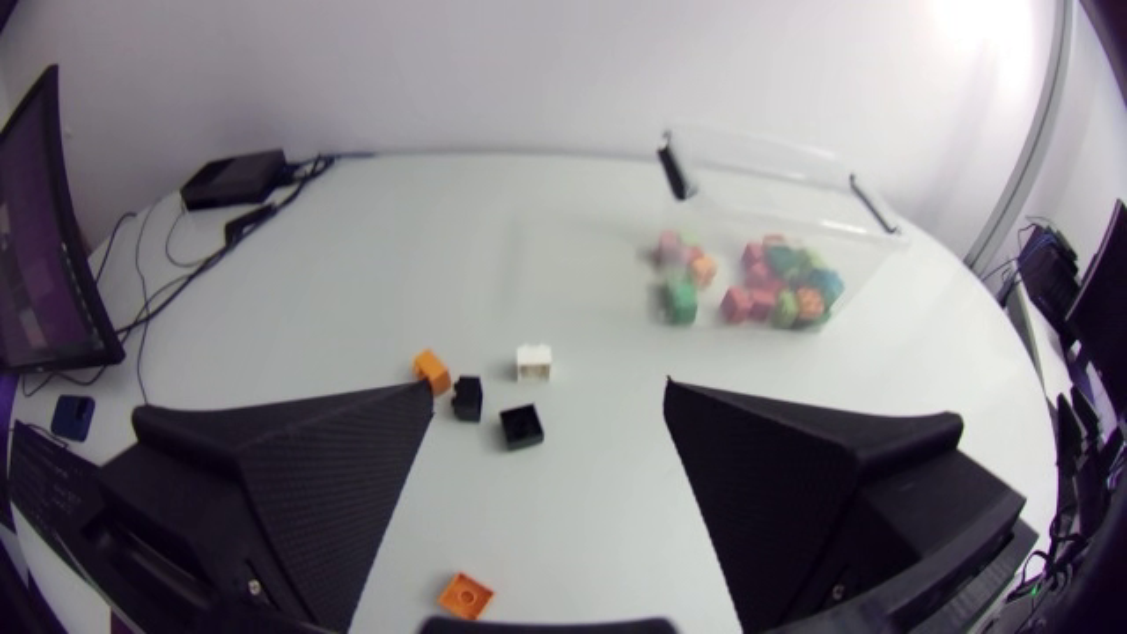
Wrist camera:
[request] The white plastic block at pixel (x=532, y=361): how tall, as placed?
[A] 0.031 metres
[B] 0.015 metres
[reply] [A] 0.031 metres
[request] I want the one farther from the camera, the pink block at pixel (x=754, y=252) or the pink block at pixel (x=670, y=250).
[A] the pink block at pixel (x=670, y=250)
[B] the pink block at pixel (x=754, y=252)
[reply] [A] the pink block at pixel (x=670, y=250)
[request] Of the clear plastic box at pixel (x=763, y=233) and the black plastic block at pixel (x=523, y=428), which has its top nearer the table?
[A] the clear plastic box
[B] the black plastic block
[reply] [B] the black plastic block
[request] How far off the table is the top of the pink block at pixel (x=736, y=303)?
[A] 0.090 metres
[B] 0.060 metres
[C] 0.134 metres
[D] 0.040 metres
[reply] [B] 0.060 metres
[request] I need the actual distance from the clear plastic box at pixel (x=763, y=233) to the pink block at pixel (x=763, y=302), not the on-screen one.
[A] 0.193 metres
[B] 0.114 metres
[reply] [B] 0.114 metres
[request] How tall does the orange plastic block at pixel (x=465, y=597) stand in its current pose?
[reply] 0.019 metres
